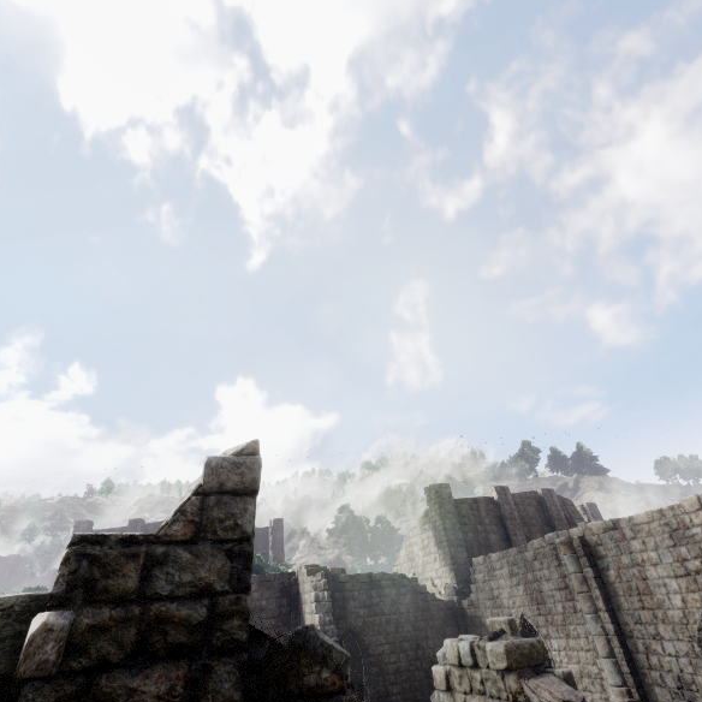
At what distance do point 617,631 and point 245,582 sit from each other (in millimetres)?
17016

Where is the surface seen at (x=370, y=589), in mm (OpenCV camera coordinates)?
(1058, 13550, 21179)

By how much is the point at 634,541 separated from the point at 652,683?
14.2 feet

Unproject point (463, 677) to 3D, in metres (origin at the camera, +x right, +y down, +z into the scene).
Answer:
(2.09, 6.16, 7.04)

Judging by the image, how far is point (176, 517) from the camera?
9.63 feet

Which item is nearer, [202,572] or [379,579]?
[202,572]

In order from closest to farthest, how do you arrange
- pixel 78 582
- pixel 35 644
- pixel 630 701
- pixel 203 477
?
pixel 35 644 → pixel 78 582 → pixel 203 477 → pixel 630 701

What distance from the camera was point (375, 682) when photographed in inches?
741

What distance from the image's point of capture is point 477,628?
2041cm

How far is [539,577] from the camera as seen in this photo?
17158 mm

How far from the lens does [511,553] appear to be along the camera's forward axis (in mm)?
18809

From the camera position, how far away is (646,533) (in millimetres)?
13398

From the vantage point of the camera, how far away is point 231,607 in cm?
272

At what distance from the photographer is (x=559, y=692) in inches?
213

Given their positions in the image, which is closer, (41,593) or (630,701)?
(41,593)

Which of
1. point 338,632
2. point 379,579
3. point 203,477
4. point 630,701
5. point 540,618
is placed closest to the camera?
point 203,477

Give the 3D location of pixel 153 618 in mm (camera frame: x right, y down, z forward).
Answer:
(-1357, 1843, 2531)

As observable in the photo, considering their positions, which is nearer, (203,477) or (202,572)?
(202,572)

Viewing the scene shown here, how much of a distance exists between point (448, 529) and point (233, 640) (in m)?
24.9

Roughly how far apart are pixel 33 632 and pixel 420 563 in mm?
28834

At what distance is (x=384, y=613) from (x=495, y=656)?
17.2 meters

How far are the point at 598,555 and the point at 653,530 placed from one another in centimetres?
254

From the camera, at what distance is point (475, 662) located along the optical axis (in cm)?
675
